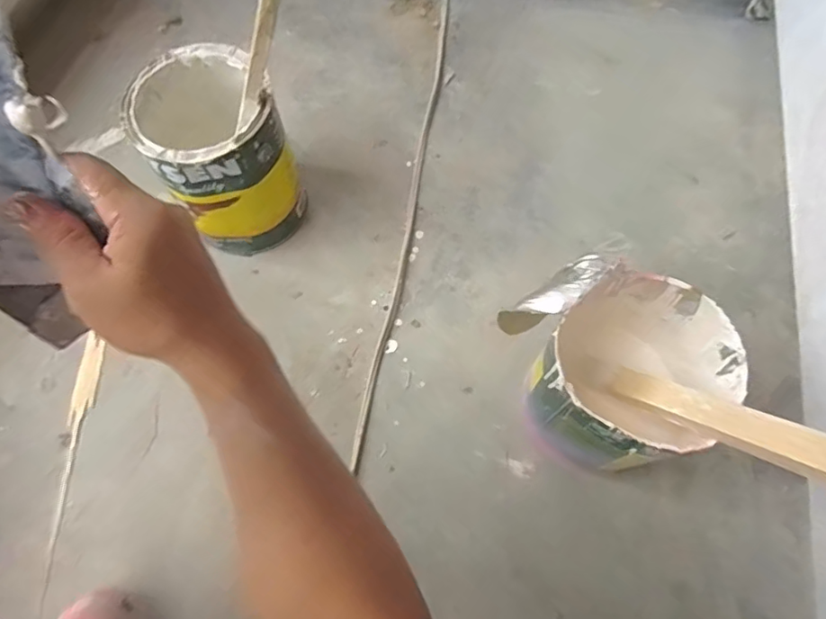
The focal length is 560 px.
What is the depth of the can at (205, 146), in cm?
71.6
